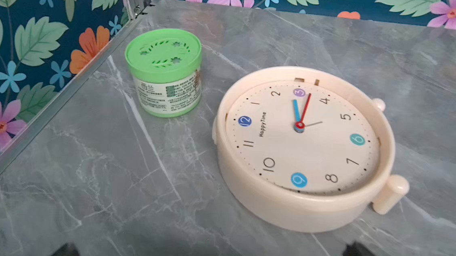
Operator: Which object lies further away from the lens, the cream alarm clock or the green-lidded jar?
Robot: The green-lidded jar.
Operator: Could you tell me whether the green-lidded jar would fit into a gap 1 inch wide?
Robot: No.
